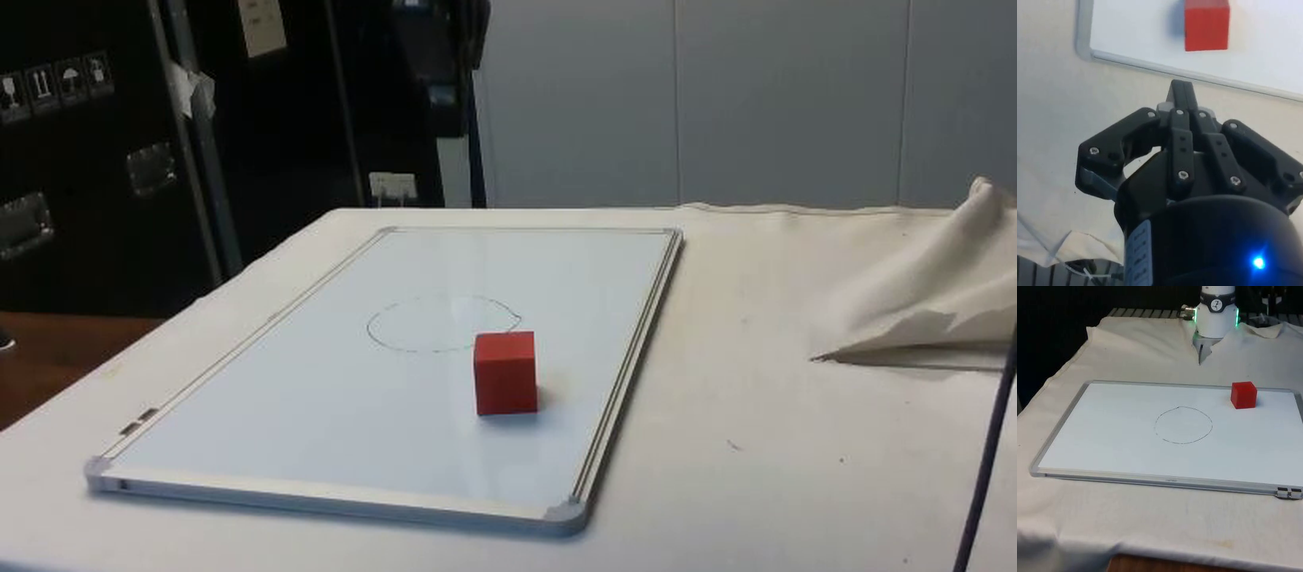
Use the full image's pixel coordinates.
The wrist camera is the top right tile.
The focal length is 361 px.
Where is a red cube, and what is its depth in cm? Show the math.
Location: (1206, 23)
Opposite edges: (1184, 25), (1229, 25)
Apparent size = 1229 - 1184 = 45 px
True size ~ 4.8 cm
Depth = focal length * true size / apparent size = 361 * 4.8 / 45 = 38.5 cm
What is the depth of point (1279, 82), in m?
0.499
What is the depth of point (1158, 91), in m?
0.528
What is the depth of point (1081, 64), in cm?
51.2
